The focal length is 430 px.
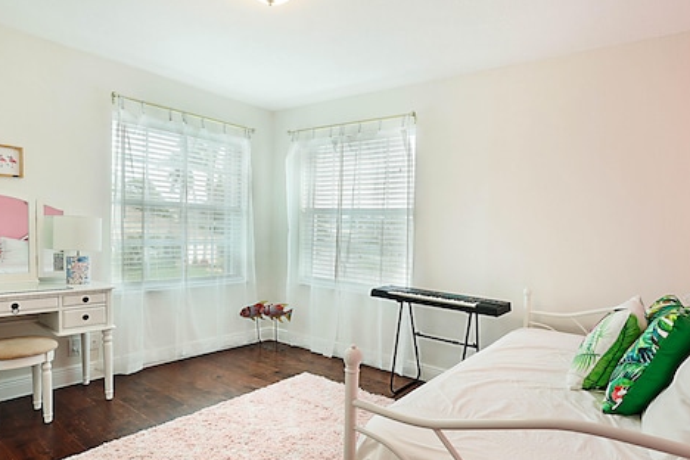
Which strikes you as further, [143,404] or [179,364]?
[179,364]

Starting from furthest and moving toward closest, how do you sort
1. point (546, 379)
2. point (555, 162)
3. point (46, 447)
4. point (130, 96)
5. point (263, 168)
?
point (263, 168) → point (130, 96) → point (555, 162) → point (46, 447) → point (546, 379)

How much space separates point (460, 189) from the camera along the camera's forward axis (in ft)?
11.2

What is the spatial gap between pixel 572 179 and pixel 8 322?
399 centimetres

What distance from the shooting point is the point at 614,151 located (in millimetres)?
2729

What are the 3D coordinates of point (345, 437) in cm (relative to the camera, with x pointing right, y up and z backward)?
(0, -64, -131)

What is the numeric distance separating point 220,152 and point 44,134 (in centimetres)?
143

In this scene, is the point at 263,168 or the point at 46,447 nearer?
the point at 46,447

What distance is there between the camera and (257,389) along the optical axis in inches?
129

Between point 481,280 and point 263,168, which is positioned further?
point 263,168

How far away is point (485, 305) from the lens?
9.19ft

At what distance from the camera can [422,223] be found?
3.63 metres

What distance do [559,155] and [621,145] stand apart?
1.21 feet

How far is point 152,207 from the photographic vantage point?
3752 mm

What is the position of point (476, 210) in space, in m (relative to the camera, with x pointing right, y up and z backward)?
(1.04, 0.15, -3.33)

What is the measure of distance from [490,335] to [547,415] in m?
1.80

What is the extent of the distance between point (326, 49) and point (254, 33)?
51 centimetres

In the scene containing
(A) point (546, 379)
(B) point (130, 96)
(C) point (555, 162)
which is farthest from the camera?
(B) point (130, 96)

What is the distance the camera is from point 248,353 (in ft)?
14.0

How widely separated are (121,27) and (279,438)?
109 inches

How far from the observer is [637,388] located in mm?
1423

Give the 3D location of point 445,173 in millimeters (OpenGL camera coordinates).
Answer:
(834, 462, -3501)

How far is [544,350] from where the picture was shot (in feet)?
7.39
